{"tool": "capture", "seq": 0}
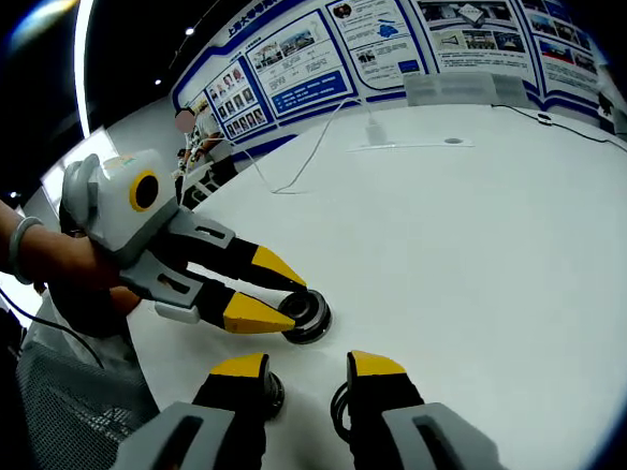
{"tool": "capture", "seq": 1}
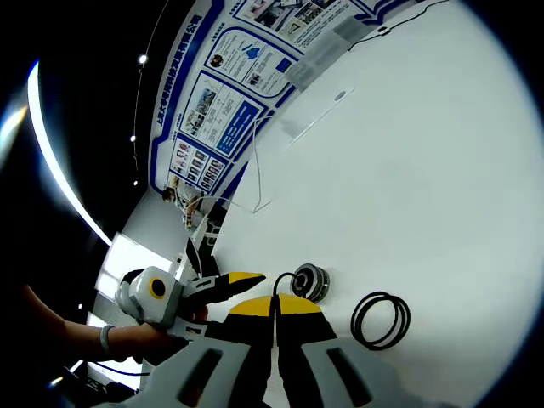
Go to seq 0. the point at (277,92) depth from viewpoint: 234 centimetres
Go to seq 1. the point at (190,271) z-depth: 182 centimetres
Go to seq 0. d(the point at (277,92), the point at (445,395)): 295 centimetres
